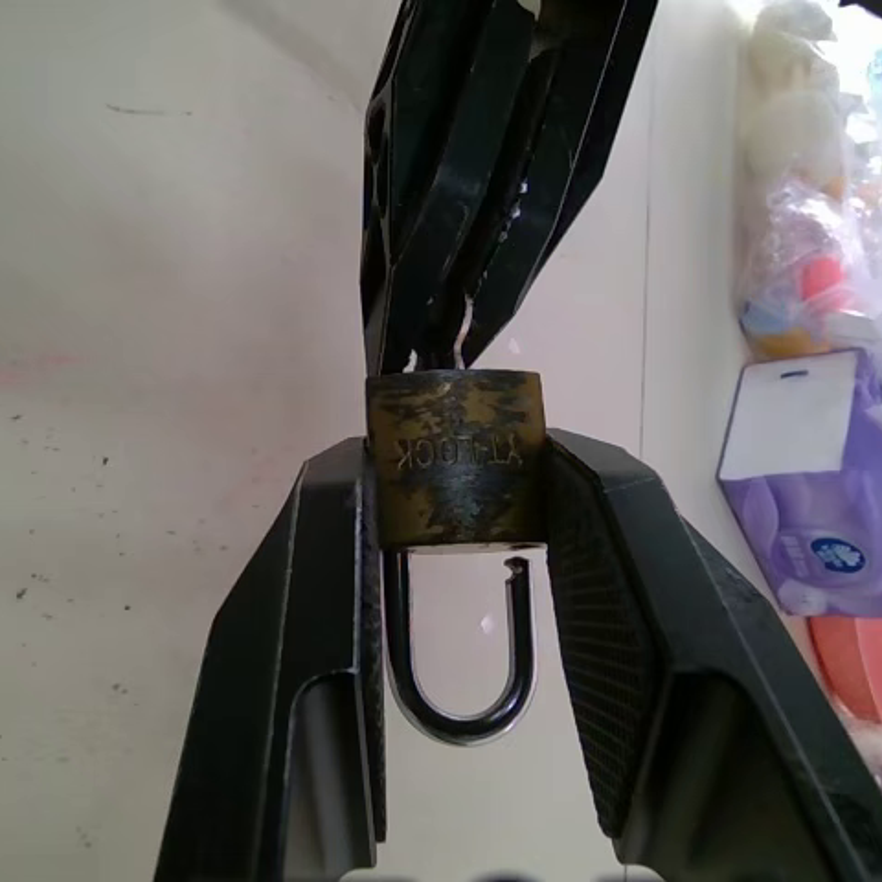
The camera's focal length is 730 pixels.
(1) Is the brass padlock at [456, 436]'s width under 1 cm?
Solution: no
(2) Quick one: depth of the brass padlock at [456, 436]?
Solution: 9.4 cm
